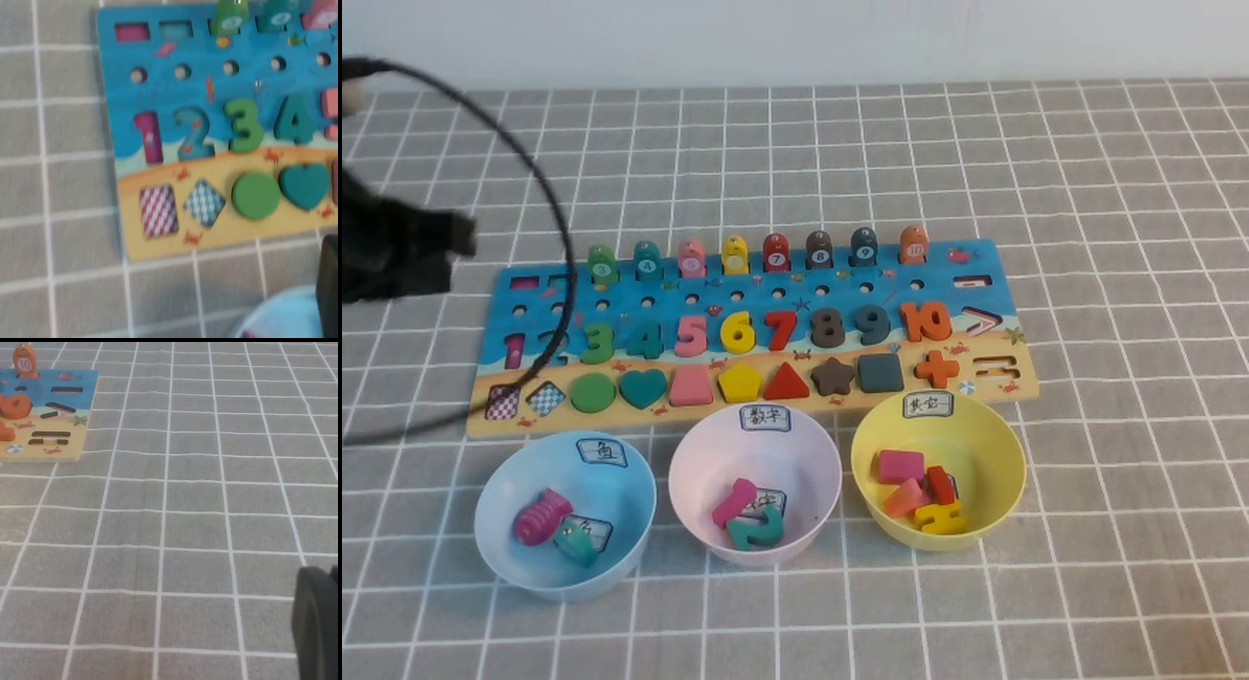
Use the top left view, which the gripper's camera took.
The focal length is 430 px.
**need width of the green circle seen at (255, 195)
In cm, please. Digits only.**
3.5

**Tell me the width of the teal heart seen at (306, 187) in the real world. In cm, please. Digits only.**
3.6

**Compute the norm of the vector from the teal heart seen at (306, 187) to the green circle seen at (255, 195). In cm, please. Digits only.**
3.9

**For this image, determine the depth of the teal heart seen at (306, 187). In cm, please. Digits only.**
31.3

